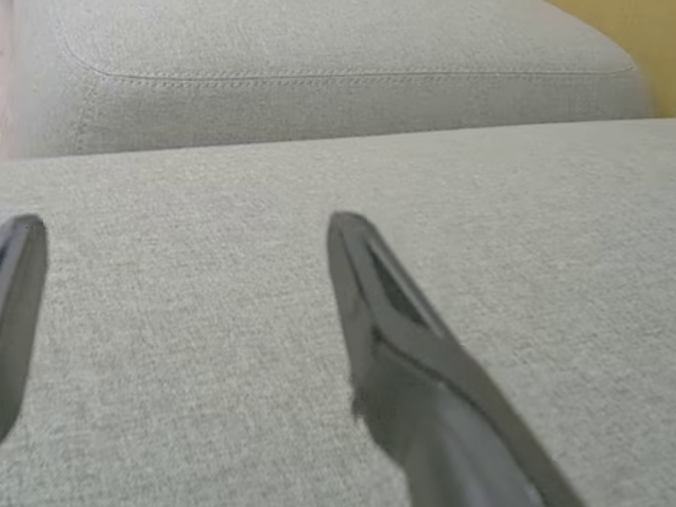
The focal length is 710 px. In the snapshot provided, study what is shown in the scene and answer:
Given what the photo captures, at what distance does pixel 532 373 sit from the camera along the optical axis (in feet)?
0.719

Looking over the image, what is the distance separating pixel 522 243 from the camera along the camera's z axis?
28.1 centimetres

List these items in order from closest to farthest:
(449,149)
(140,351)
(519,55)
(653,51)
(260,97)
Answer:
(140,351), (449,149), (260,97), (519,55), (653,51)

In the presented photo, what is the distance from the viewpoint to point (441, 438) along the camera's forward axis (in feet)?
0.250

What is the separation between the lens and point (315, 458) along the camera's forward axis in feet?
0.583

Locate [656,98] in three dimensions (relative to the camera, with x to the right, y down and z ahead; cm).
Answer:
(30.5, -15.3, 75.1)

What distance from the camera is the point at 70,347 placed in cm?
19.1

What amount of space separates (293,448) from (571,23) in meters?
0.642

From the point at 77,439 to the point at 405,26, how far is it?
0.516 m

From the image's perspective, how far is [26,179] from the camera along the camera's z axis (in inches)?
10.92

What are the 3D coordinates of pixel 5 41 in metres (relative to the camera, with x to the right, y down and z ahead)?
(-0.688, -0.442, 1.339)

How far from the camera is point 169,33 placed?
52.3 cm

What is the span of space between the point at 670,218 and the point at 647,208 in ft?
0.035

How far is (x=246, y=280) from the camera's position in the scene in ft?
0.761

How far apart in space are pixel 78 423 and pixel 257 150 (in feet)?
0.656

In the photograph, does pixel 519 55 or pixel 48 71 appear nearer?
pixel 48 71

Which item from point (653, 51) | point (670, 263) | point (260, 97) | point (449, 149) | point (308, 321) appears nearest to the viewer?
point (308, 321)

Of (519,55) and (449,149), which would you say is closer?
(449,149)

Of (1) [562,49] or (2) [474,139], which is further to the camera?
(1) [562,49]

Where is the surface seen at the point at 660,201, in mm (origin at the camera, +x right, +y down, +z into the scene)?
(135, -24, 334)

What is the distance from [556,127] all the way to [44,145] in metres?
0.362

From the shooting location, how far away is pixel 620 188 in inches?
13.54

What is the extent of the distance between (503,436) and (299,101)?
0.483m
